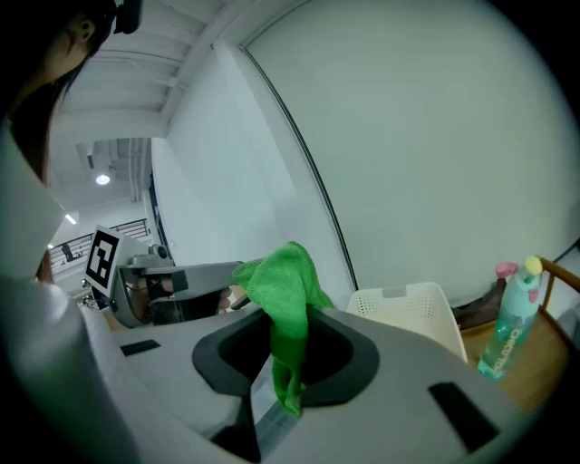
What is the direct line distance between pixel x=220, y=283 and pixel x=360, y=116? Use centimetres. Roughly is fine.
Around 70 cm.
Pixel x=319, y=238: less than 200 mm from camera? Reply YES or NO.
NO
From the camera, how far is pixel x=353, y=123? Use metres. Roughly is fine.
I'd say 0.44 m.
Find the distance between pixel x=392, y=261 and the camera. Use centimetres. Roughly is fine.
That's 49 cm.
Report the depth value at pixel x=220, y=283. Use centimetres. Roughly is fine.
About 13 cm.
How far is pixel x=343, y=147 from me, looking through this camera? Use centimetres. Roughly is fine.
The depth is 49 cm.
